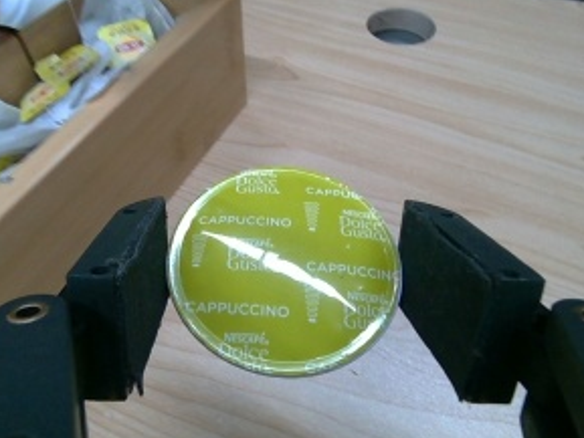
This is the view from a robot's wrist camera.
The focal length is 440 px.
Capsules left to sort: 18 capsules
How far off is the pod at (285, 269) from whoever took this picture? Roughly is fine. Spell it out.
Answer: Nine centimetres
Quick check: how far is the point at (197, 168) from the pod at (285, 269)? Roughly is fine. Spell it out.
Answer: Seventeen centimetres
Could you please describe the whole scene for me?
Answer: A round capsule with a shiny yellow-green top sits between two dark gripper fingers above a light wood-grain surface. At the upper left is a wooden box holding small yellow and whitish packets, and there is a round hole in the surface near the top.
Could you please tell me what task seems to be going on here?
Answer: The gripper appears to be picking up or placing a coffee capsule.
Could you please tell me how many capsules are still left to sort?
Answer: There are 18 capsules left to sort.
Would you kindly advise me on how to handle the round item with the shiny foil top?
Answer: Hold it gently by its sides, so that the foil isn't pierced and the body isn't crushed.
